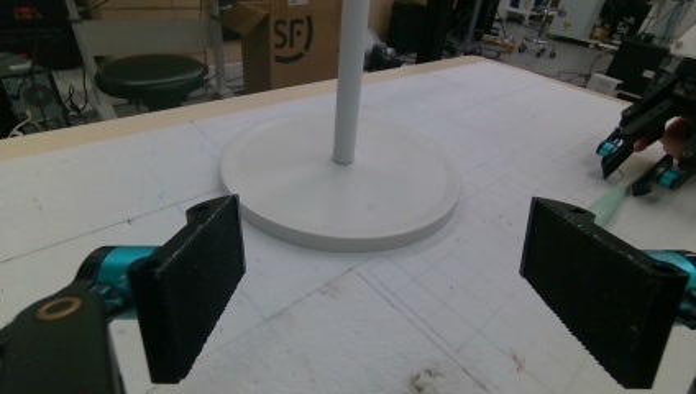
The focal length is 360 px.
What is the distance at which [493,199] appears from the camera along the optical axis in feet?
1.028

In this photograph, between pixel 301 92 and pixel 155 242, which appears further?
pixel 301 92

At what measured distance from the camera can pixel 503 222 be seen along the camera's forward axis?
0.285 meters

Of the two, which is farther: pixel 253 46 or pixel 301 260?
pixel 253 46

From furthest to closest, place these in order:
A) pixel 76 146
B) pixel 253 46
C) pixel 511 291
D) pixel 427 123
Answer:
pixel 253 46
pixel 427 123
pixel 76 146
pixel 511 291

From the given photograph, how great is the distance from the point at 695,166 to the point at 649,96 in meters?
0.083

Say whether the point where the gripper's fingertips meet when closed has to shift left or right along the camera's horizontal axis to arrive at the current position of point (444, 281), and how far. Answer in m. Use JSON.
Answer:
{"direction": "right", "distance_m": 0.051}

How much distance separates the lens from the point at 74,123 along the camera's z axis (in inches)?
58.76

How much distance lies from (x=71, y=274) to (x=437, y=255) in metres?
0.222

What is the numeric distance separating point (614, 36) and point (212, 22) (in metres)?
4.202

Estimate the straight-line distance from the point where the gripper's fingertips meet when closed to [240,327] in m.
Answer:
0.113

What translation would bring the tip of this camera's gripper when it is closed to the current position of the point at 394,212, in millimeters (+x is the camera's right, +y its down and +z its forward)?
(25, 6, 150)

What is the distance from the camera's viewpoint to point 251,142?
33.2 centimetres

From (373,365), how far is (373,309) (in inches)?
1.33

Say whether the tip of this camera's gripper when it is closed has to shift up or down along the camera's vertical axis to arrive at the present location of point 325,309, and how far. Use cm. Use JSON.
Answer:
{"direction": "down", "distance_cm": 5.7}

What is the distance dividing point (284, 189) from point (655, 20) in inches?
150.01

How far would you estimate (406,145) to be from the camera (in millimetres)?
360

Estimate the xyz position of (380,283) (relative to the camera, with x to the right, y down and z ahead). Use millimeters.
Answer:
(21, 54, 218)

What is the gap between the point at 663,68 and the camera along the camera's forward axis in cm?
247.8

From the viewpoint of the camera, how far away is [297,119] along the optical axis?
385mm

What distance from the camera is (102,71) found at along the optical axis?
1020mm

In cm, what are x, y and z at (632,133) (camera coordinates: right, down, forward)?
(28.5, -6.2, 35.0)

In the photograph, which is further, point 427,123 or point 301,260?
point 427,123

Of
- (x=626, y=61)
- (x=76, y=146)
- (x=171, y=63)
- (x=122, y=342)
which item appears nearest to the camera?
(x=122, y=342)

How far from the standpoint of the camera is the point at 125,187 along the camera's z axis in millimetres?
271

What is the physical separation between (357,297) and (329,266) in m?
0.029

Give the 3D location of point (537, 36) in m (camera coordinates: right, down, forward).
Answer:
(2.163, -1.801, 3.992)
